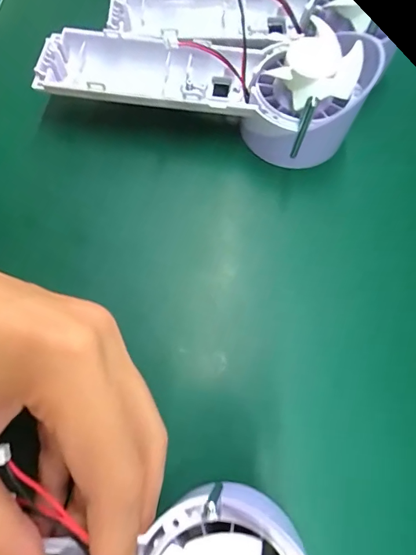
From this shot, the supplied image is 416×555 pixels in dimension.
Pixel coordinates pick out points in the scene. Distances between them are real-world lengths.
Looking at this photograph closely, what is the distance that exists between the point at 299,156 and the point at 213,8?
10.6cm

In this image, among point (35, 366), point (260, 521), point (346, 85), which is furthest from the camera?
point (346, 85)

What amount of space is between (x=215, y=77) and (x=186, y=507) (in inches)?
8.35

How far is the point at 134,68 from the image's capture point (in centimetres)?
22.3

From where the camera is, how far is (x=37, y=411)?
4.30 inches

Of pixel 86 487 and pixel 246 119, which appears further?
pixel 246 119

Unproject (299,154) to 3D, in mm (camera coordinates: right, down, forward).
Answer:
(51, -69, 211)

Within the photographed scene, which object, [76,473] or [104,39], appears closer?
[76,473]

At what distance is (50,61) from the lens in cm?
20.4

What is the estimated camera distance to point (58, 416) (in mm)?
109

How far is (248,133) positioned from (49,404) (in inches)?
6.73

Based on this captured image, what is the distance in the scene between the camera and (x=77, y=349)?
0.109 metres

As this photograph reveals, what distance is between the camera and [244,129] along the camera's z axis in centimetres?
21.4

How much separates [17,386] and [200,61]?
0.615 feet

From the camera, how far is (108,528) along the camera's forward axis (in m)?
0.111

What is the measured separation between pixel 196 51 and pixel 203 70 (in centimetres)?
1.2

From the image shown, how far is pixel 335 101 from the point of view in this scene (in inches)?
7.85

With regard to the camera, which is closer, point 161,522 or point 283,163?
point 161,522

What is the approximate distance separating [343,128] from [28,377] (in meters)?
0.190

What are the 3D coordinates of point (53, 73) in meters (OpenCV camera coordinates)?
(-0.083, -0.110, 0.204)

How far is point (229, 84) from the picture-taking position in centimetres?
21.6

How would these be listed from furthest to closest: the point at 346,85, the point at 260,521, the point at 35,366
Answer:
the point at 346,85 → the point at 260,521 → the point at 35,366

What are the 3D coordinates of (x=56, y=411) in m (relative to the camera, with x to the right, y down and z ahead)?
(-0.044, 0.039, 0.109)
